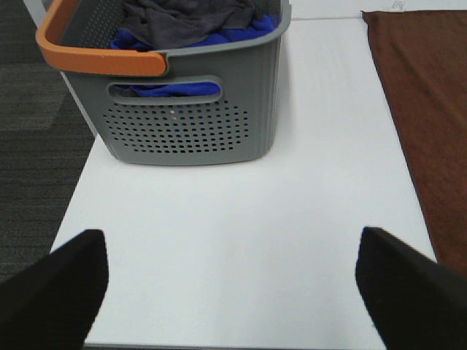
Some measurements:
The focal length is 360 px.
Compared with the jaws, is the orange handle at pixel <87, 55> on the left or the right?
Pretty sure it's left.
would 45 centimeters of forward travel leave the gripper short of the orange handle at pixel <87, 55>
No
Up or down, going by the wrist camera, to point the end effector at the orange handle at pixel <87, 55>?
Up, in its own frame.
